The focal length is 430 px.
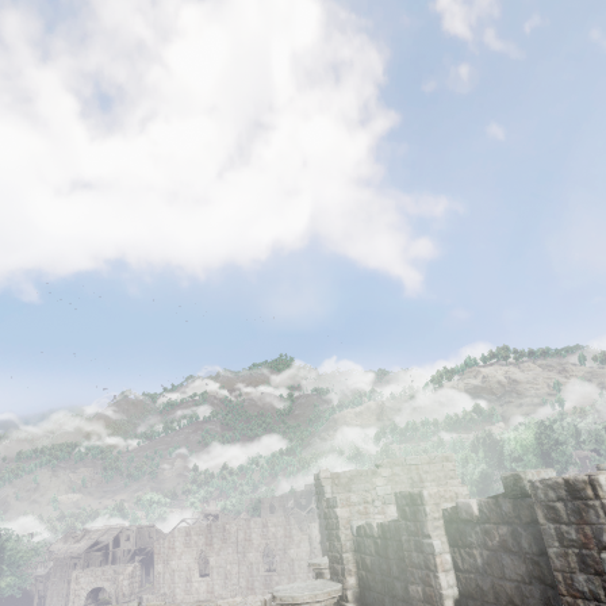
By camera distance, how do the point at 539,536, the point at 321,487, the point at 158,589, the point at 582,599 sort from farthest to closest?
the point at 158,589 > the point at 321,487 > the point at 539,536 > the point at 582,599

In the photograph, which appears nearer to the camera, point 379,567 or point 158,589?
point 379,567

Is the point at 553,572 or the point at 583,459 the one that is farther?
the point at 583,459

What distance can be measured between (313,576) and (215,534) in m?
12.8

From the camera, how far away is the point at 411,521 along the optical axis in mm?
9524

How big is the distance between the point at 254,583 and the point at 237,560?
3.18m

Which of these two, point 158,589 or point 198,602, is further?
point 158,589

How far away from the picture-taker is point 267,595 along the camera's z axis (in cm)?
1201

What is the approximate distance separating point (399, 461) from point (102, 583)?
49372mm

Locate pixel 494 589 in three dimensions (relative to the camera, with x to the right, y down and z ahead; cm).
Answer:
(366, 552, 758)

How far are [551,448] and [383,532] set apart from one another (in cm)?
5143

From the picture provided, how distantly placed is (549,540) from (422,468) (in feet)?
49.4

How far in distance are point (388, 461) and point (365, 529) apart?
842 centimetres

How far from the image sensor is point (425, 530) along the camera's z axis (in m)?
9.04

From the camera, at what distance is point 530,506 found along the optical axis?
23.2ft

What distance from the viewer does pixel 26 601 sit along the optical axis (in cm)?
6622

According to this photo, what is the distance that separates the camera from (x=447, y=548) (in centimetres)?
880

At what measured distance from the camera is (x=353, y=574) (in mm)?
12494

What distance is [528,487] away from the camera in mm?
7116

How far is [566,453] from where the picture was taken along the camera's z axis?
177ft

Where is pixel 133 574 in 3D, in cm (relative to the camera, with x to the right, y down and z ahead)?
(-2069, 3379, 5115)

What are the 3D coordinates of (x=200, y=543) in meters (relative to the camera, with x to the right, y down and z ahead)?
(-12.12, 29.29, 49.93)

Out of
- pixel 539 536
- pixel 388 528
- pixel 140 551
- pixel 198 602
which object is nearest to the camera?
pixel 539 536
